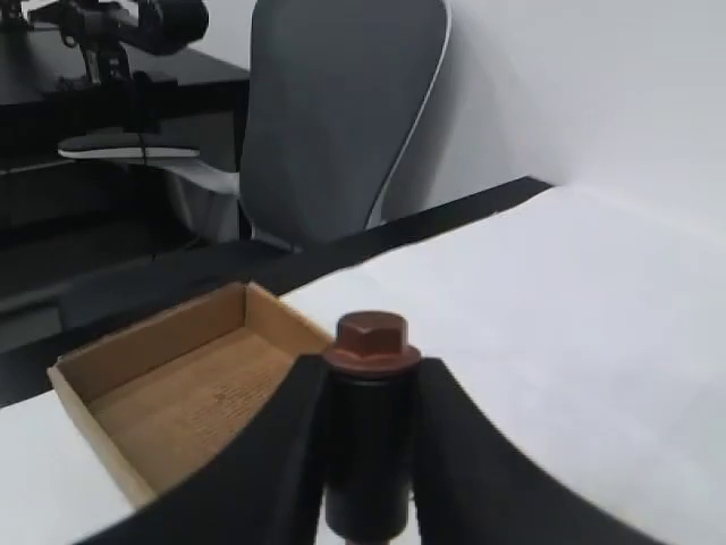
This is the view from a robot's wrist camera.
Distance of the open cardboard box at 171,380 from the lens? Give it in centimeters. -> Approximately 41.1 cm
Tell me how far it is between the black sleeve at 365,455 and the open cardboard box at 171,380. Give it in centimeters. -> Approximately 34.0 cm
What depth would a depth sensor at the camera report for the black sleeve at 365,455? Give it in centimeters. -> Approximately 10.6 cm
